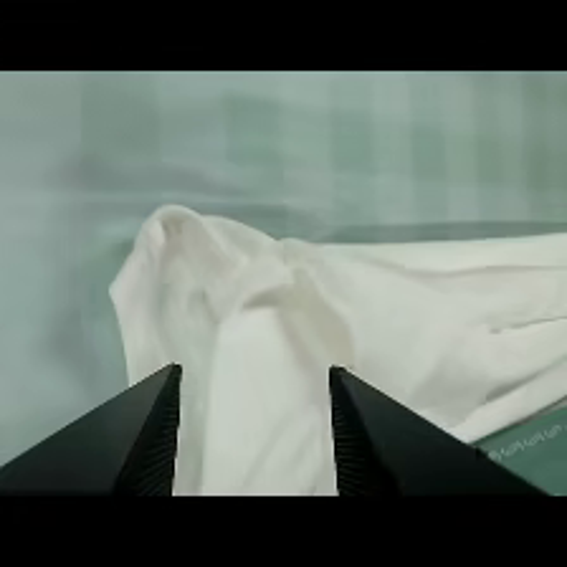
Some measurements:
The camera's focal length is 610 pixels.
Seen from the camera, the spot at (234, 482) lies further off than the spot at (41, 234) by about 0.056 m.
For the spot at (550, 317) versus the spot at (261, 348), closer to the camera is the spot at (261, 348).
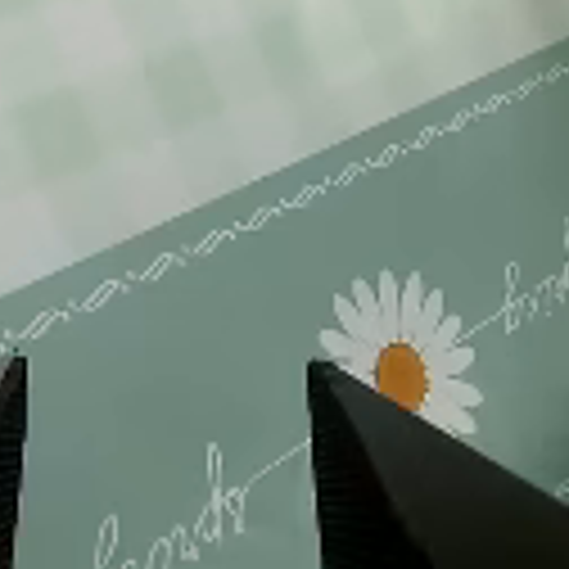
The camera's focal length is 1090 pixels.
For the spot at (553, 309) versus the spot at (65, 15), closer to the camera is the spot at (65, 15).
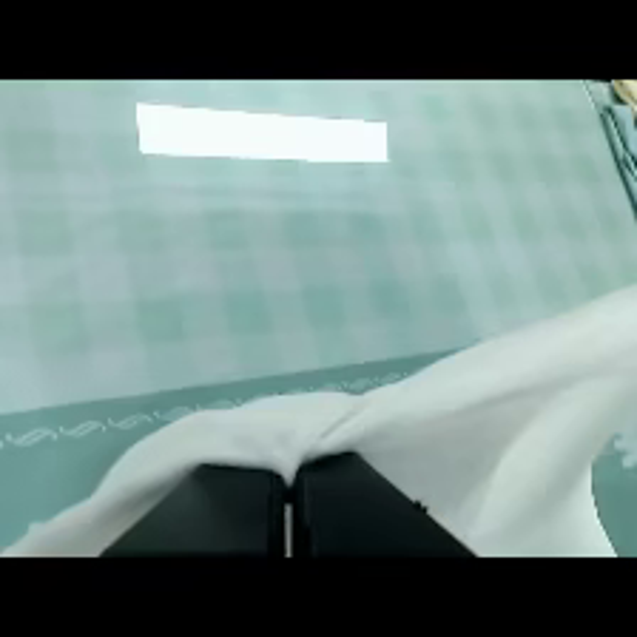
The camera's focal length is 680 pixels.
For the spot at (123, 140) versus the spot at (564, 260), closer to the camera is the spot at (123, 140).
